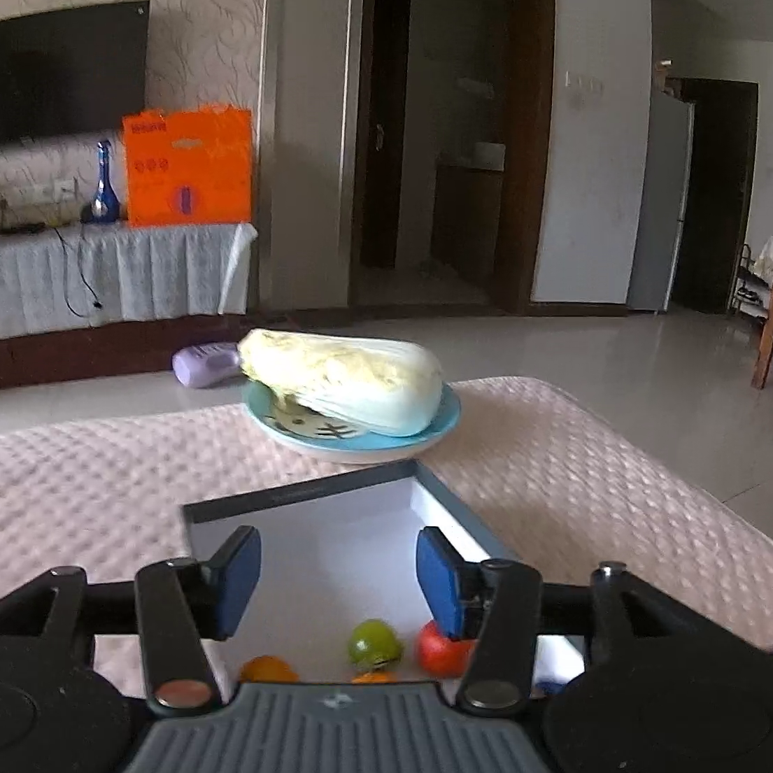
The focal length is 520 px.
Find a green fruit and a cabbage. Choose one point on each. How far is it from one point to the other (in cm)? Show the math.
Green fruit: at (374, 642), depth ≈ 24.8 cm
Cabbage: at (341, 383), depth ≈ 45.4 cm
Difference across the image ≈ 14.4 cm
Depth difference = 45.4 − 24.8 = 20.6 cm
Total distance = √(difference across the image² + depth difference²) = √(14.4² + 20.6²) = 25.1 cm
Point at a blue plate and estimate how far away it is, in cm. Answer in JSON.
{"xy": [446, 415], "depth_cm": 47.4}
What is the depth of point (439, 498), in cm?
35.1
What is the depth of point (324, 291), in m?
2.184
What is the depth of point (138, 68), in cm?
149.7
